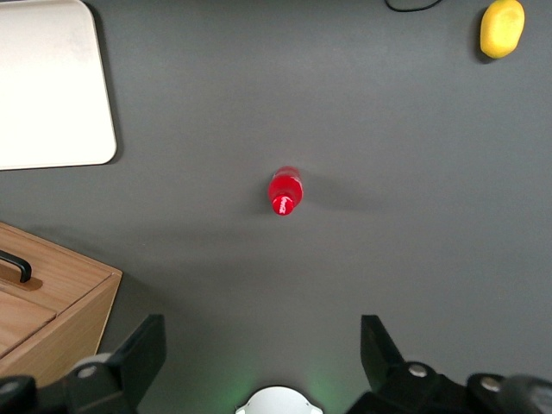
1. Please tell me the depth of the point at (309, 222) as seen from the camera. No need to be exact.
Depth: 63 centimeters.
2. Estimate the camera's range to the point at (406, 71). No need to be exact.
Its depth is about 56 centimeters.
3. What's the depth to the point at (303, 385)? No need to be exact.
Its depth is about 72 centimeters.
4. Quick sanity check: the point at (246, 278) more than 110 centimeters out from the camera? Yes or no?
No.
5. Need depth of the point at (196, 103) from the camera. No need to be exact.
About 58 centimeters.
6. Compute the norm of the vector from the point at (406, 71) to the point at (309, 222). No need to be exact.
Somewhere around 31 centimeters.
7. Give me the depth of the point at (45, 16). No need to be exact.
I'd estimate 55 centimeters.
